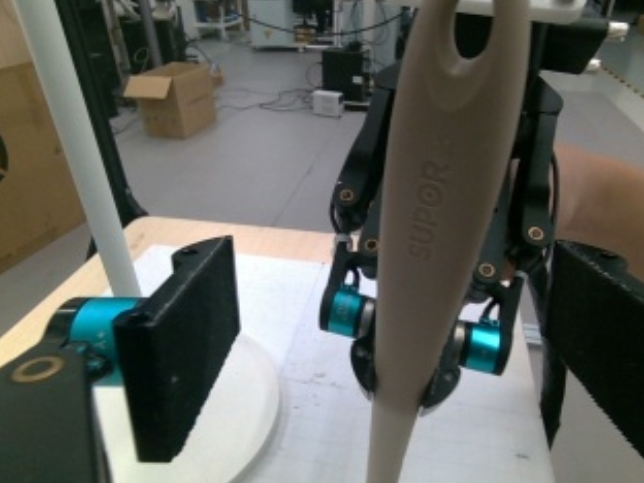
[request] Check which of the surface at (1, 114) and the surface at (432, 397) is farther from the camera.
[reply] the surface at (1, 114)
[request] In the actual world, the surface at (455, 190) is how far from the surface at (300, 397)? Report lengths in millimeters.
[reply] around 377mm
[request] am i right that the surface at (455, 190) is further from camera than the surface at (531, 141)
Reply YES or NO.
[reply] NO
[request] quick q: the surface at (226, 192) under 5000mm from the cam? Reply YES or NO.
[reply] YES
[request] Which one is deeper in the image, the surface at (424, 166) or the surface at (300, 397)?
[reply] the surface at (300, 397)
[request] Estimate, in the real 3D scene, the distance from the surface at (531, 141) to the surface at (424, 166). Report lengths in millimeters.
[reply] around 99mm
